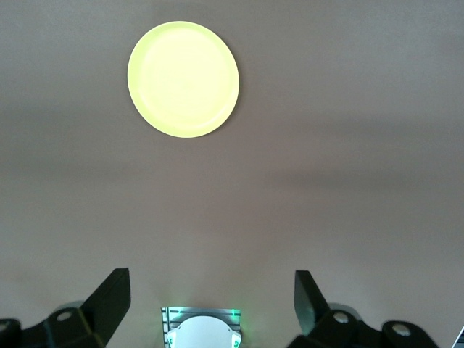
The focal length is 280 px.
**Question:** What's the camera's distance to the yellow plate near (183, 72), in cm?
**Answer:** Its depth is about 47.1 cm.

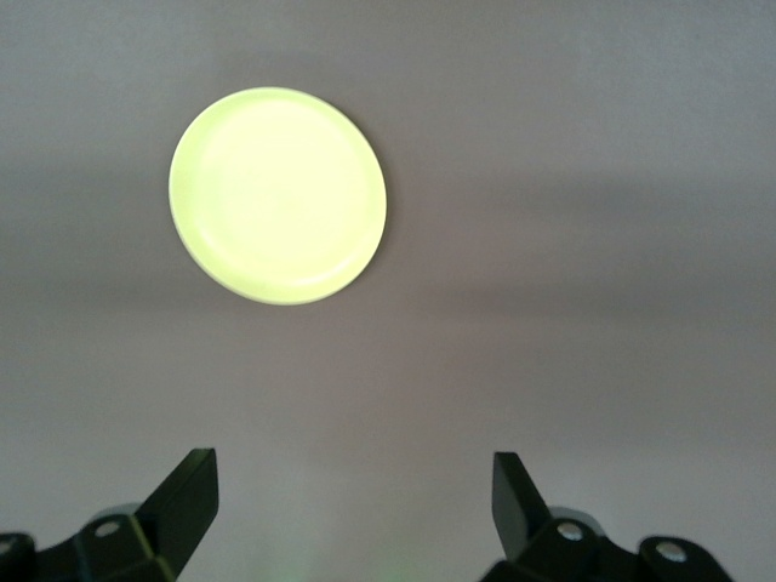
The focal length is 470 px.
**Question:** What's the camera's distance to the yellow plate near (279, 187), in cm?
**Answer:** Its depth is about 41.0 cm.

